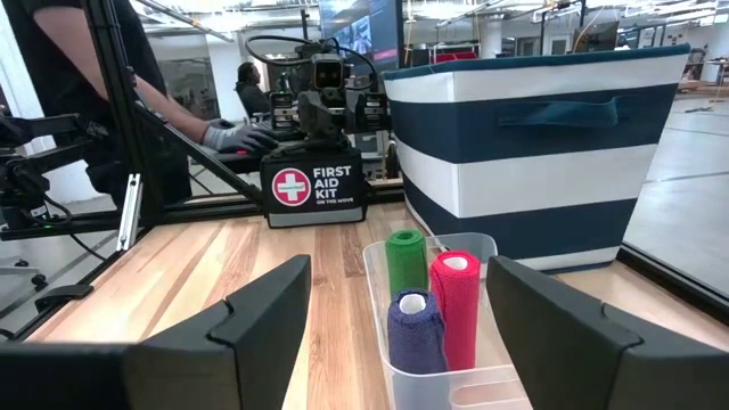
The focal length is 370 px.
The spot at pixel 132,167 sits 708 millimeters from the camera.
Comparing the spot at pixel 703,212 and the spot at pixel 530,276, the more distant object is the spot at pixel 703,212.
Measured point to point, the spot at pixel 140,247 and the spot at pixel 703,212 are 3580 millimeters apart.
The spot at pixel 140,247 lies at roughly 643 millimeters from the camera.
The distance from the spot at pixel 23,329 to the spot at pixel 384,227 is 504 millimeters.
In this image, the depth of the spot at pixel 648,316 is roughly 373 millimeters.
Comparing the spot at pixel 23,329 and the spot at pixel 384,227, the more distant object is the spot at pixel 384,227.
